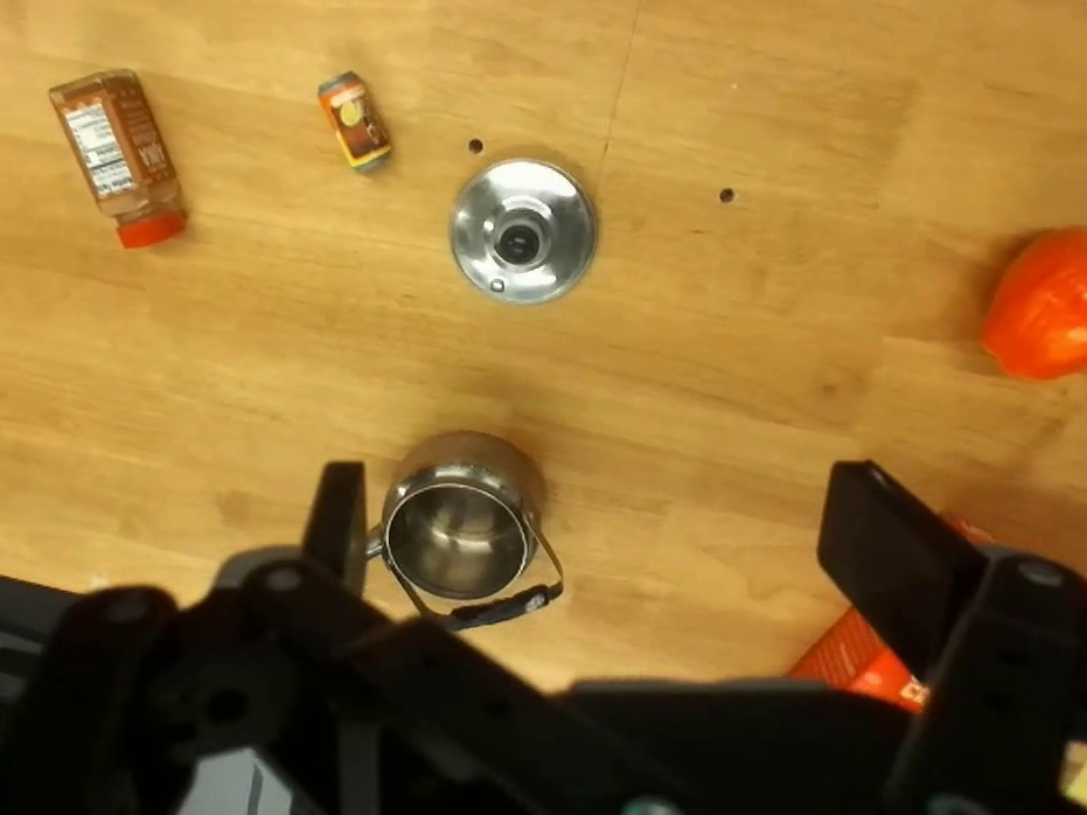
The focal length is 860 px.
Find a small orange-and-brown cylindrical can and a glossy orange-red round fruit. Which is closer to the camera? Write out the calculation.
Small orange-and-brown cylindrical can: at (354, 120), depth ≈ 52.4 cm
Glossy orange-red round fruit: at (1074, 304), depth ≈ 46.4 cm
Comparison: 46.4 < 52.4
Answer: glossy orange-red round fruit
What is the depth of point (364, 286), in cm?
59.8
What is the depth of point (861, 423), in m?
0.580
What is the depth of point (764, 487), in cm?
61.3
